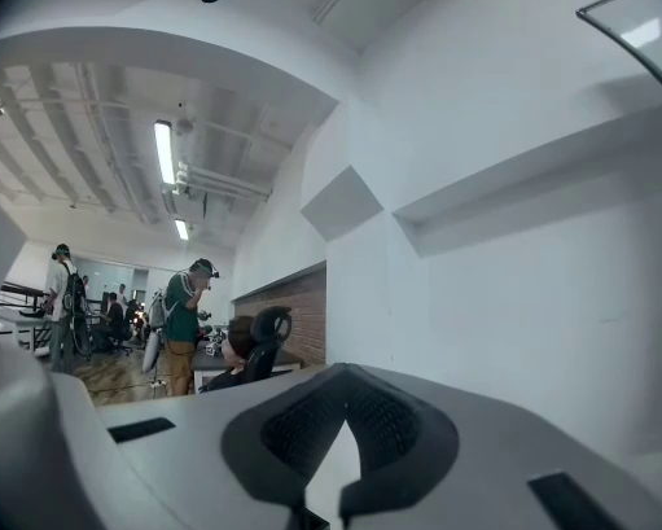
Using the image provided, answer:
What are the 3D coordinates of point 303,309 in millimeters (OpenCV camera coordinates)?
(-219, 350, 1539)

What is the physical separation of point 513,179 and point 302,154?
1.836 meters

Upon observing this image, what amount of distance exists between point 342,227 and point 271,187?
225.6cm

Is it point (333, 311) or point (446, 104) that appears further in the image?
point (333, 311)

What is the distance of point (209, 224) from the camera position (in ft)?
13.447

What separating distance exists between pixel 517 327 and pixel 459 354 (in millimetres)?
206

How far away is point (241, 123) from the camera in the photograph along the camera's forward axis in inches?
77.53

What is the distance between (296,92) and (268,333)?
1.138 metres

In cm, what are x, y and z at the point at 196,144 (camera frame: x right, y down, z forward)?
(-188.2, -163.5, 220.1)

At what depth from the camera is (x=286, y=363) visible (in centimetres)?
135.3

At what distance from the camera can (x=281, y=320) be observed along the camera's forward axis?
0.873 metres

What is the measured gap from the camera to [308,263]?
4.119 feet

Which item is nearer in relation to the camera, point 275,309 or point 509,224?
point 509,224

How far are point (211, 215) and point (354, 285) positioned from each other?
4.125 meters

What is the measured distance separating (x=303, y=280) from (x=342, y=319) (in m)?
0.868

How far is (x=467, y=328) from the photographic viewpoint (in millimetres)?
522

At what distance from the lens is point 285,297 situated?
1906 mm

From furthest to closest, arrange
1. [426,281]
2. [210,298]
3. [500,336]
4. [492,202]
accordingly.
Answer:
1. [210,298]
2. [426,281]
3. [492,202]
4. [500,336]

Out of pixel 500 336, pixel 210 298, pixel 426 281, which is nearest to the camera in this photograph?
pixel 500 336

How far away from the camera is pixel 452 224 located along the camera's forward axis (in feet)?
2.026

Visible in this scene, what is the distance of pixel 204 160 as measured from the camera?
2498mm

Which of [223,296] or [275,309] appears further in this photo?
[223,296]

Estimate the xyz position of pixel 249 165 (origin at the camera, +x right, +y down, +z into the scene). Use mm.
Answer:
(-1159, -1384, 2502)
